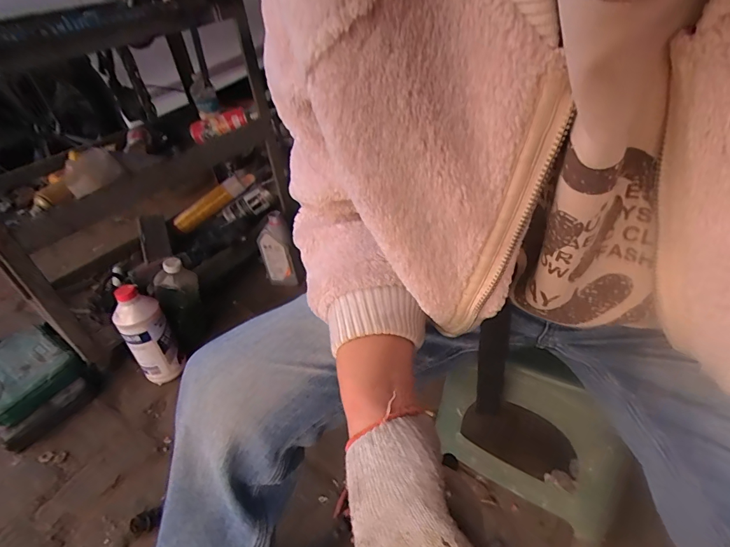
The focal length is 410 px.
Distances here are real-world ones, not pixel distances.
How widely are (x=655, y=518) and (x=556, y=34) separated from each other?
2.535ft

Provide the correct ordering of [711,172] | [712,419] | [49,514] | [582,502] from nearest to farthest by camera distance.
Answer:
[711,172] < [712,419] < [582,502] < [49,514]

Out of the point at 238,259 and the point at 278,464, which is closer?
the point at 278,464

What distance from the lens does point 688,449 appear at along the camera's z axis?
12.74 inches

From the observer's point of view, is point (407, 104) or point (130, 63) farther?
point (130, 63)

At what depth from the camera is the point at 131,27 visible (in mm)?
881

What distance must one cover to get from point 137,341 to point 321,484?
0.477m

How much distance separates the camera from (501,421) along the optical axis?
77.4cm

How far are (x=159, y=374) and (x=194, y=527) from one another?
557 mm

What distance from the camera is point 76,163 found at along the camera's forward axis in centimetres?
83.3

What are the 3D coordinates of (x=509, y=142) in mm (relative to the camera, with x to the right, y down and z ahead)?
(76, -69, 217)

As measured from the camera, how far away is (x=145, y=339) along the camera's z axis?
86.7cm

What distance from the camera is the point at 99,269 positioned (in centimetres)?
107.2

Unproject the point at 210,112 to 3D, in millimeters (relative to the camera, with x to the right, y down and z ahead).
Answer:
(-435, -454, 1155)

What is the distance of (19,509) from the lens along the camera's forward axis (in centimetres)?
74.6

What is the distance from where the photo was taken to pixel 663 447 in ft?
1.130

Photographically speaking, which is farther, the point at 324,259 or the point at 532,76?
the point at 324,259

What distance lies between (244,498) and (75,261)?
3.748ft

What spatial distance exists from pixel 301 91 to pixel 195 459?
369 mm

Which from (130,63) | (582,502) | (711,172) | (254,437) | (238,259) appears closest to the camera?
(711,172)

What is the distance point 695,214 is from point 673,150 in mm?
35

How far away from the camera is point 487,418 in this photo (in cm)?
76.9

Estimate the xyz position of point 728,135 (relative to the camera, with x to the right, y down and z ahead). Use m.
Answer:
(0.158, -0.060, 0.179)
